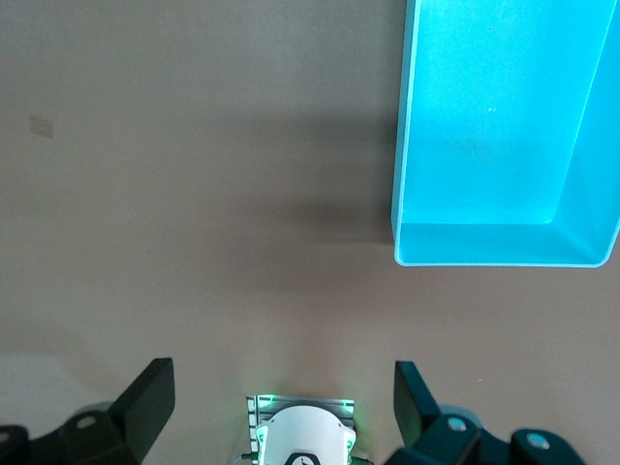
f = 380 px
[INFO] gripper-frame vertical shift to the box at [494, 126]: Up by 6.2 inches.
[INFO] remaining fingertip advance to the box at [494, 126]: 12.2 inches.
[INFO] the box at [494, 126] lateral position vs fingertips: Right by 9.3 inches.
